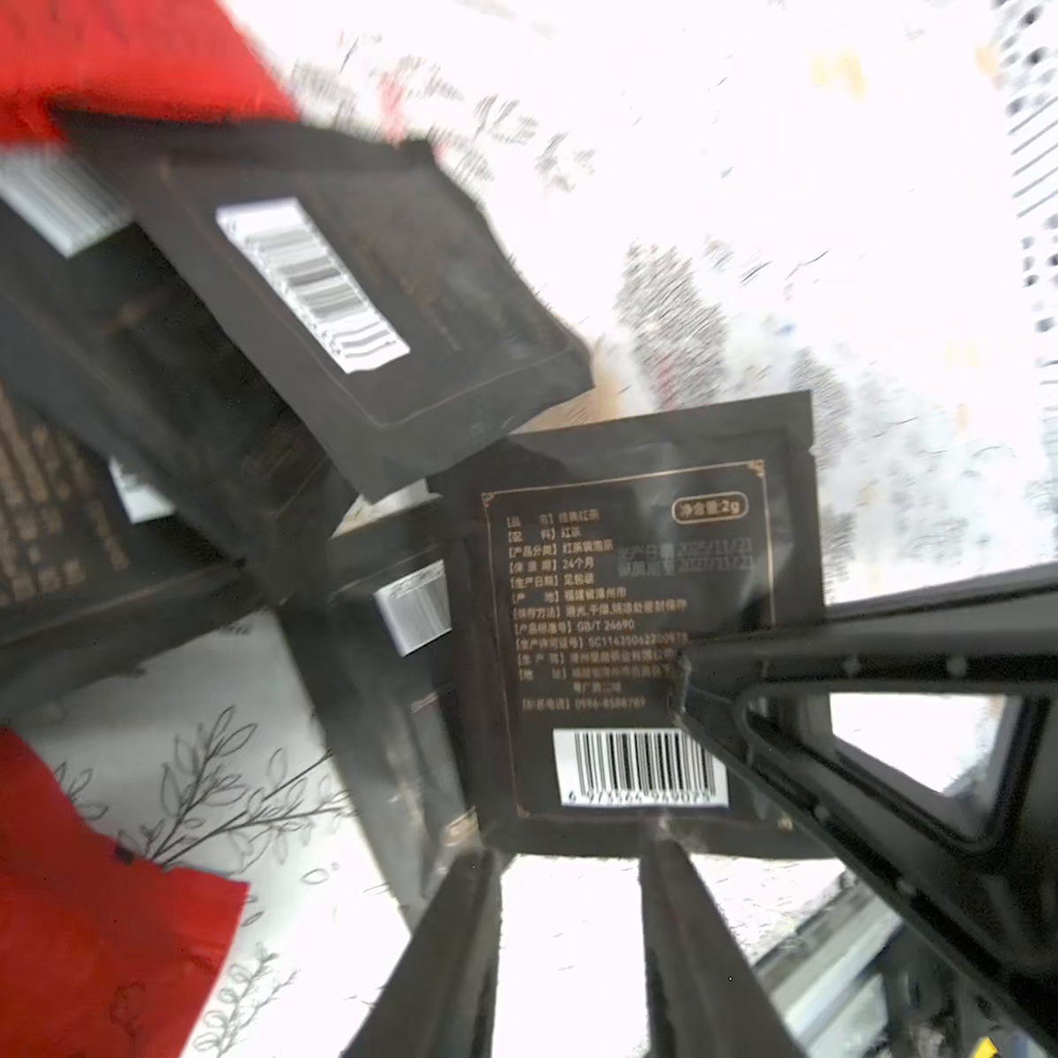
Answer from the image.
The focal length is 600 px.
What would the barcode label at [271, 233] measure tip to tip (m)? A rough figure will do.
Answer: 0.04 m
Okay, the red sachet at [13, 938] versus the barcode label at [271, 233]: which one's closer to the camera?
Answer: the red sachet
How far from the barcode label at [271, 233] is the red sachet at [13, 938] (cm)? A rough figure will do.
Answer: 11 cm
